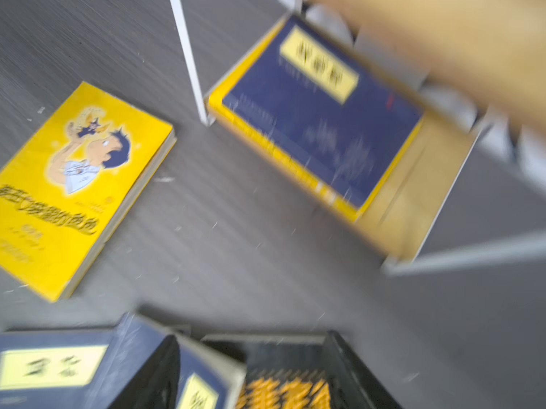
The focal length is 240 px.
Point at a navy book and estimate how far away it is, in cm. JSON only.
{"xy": [306, 95], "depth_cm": 26.3}
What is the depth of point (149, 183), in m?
0.299
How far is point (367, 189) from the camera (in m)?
0.244
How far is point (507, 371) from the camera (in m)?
0.265
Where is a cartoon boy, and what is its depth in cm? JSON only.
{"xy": [109, 150], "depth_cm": 29.0}
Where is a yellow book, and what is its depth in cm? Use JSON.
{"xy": [41, 220], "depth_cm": 26.3}
